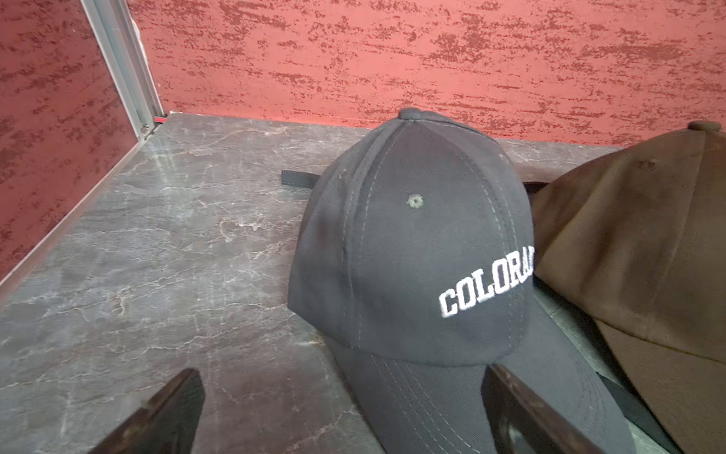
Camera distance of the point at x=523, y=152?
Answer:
about 0.42m
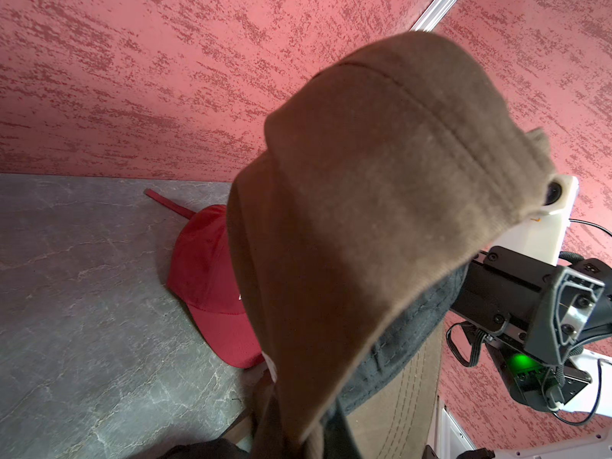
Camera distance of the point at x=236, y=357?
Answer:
about 0.40m
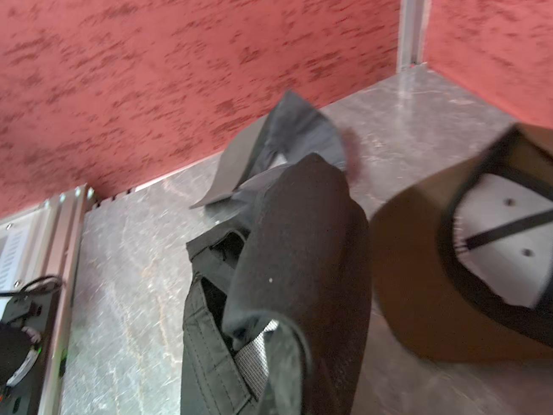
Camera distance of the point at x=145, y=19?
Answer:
about 0.46m
